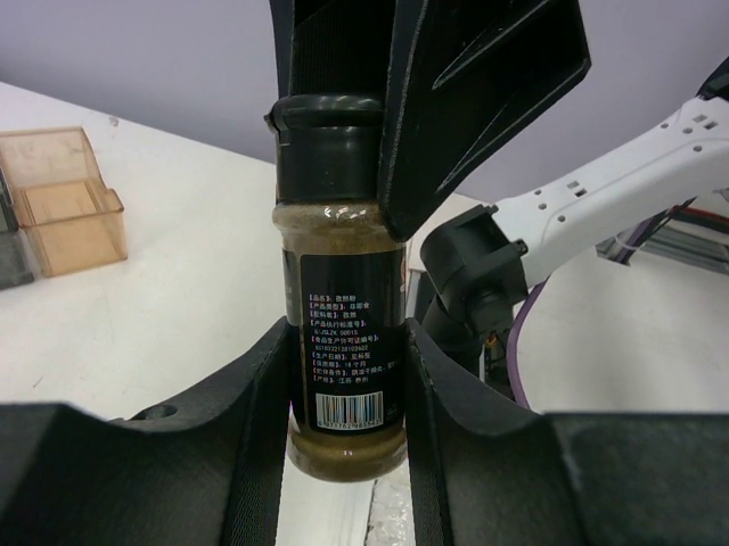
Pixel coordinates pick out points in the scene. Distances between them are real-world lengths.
Please estimate how far the point at 399,39 lies from the point at 485,480.
9.5 centimetres
camera distance: the point at 301,309 less than the point at 162,73? Yes or no?
Yes
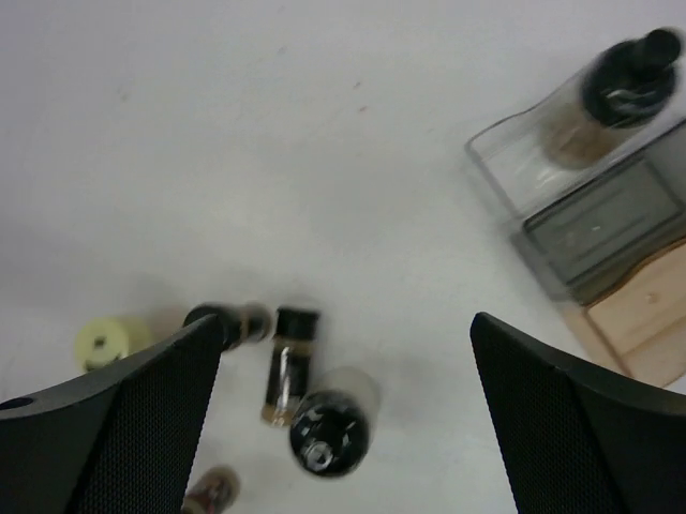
Please estimate how far the point at 466,331 lies from the point at 87,412.
35.5 centimetres
camera distance: the point at 346,404 less than the point at 95,191? Yes or no?
Yes
